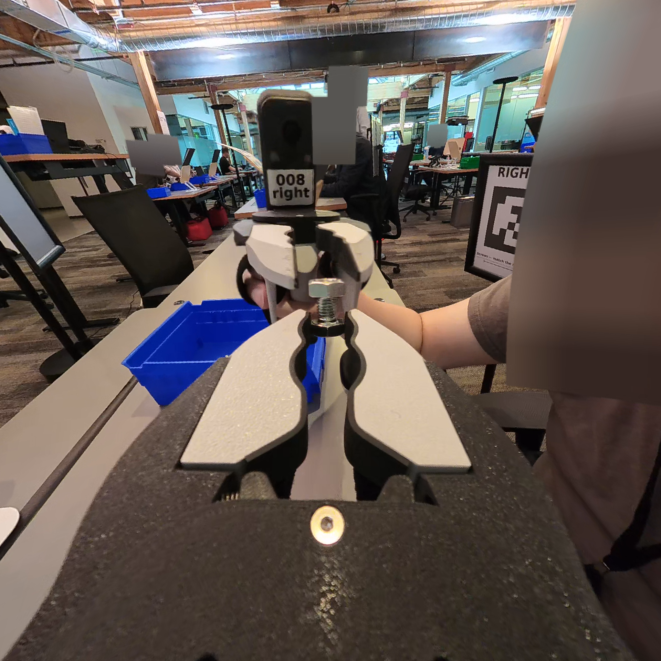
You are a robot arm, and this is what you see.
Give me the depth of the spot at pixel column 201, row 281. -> 1056 mm
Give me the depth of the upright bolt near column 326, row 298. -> 126 mm
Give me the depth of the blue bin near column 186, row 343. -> 566 mm
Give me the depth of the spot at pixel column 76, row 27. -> 3705 mm
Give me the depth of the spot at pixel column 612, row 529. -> 273 mm
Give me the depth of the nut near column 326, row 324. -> 129 mm
